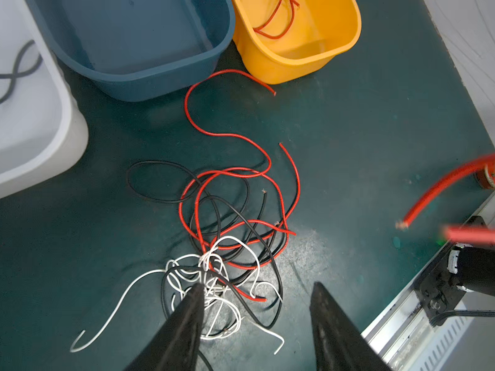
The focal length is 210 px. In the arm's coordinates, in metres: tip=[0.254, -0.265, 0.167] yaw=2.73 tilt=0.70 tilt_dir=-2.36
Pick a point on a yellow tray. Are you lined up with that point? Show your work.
Yellow tray: pixel (322, 34)
Spot straight below the gripper: (216, 251)
Gap right in the picture ≈ 0.151 m
Gap up in the picture ≈ 0.291 m
Picture right, in the arm's axes = (cos(yaw), sin(yaw)) = (cos(2.73), sin(2.73)) = (-0.916, 0.400)
Picture up, in the arm's axes = (-sin(yaw), cos(yaw)) = (-0.400, -0.916)
Move = gap right * picture right + gap up * picture up = 0.151 * (-0.916, 0.400) + 0.291 * (-0.400, -0.916) = (-0.255, -0.206) m
Goal = tip + move = (0.254, -0.265) + (-0.255, -0.206) = (-0.001, -0.471) m
Distance to move = sqrt((-0.255)^2 + (-0.206)^2) = 0.328 m
Lined up (within 0.02 m)? 0.328 >= 0.02, so no
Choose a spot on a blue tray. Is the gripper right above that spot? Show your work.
Blue tray: pixel (145, 47)
Spot straight below the gripper: (216, 251)
Gap right in the picture ≈ -0.088 m
Gap up in the picture ≈ 0.219 m
Picture right, in the arm's axes = (cos(yaw), sin(yaw)) = (cos(2.73), sin(2.73)) = (-0.916, 0.400)
Picture up, in the arm's axes = (-sin(yaw), cos(yaw)) = (-0.400, -0.916)
Move = gap right * picture right + gap up * picture up = -0.088 * (-0.916, 0.400) + 0.219 * (-0.400, -0.916) = (-0.007, -0.236) m
Goal = tip + move = (0.254, -0.265) + (-0.007, -0.236) = (0.247, -0.501) m
Distance to move = sqrt((-0.007)^2 + (-0.236)^2) = 0.236 m
Lined up (within 0.02 m)? 0.236 >= 0.02, so no
